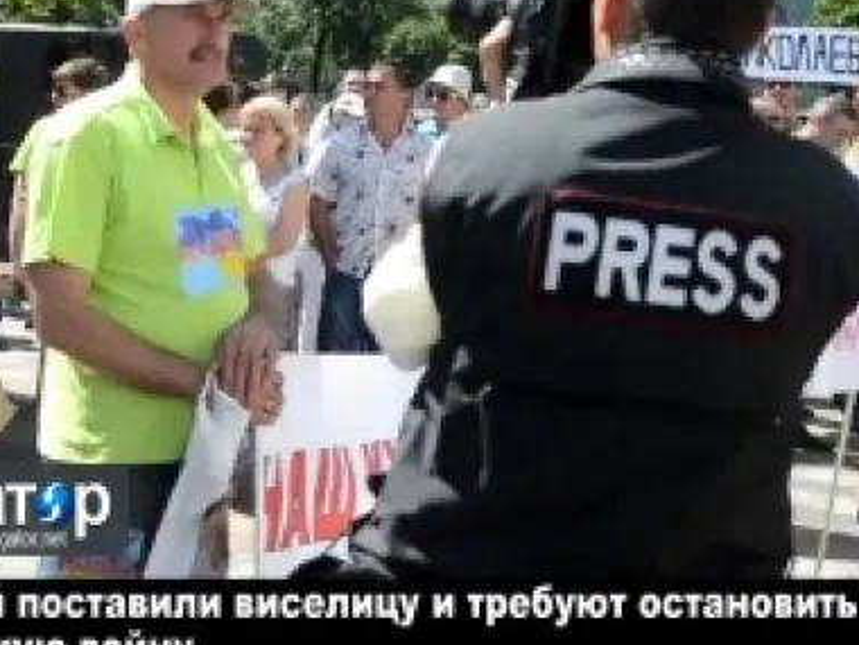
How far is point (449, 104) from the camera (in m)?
7.746
